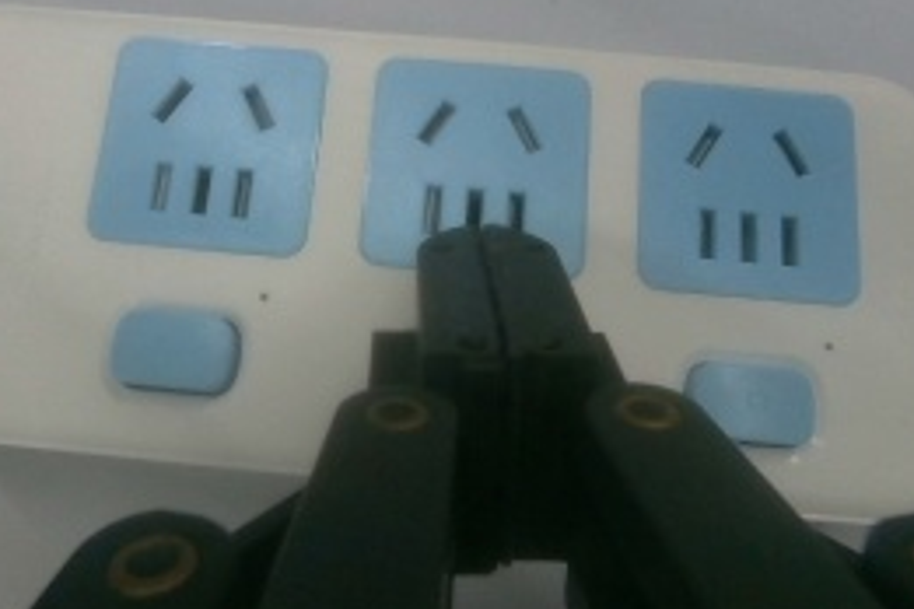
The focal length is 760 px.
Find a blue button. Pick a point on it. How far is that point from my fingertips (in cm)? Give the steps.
Where the fingertips would meet: at (472, 282), depth ~ 11.2 cm
Blue button: at (173, 351), depth ~ 10.6 cm
Ahead = object depth - fingertip depth = 10.6 - 11.2 = -0.6 cm
Right of the fingertips ~ -4.2 cm
Down from the fingertips ~ 0.9 cm
Distance = sqrt(ahead**2 + right**2 + down**2) = sqrt((-0.6)**2 + (-4.2)**2 + 0.9**2) = 4.3 cm
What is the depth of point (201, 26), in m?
0.126
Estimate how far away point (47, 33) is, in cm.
12.6
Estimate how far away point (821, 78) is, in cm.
12.4
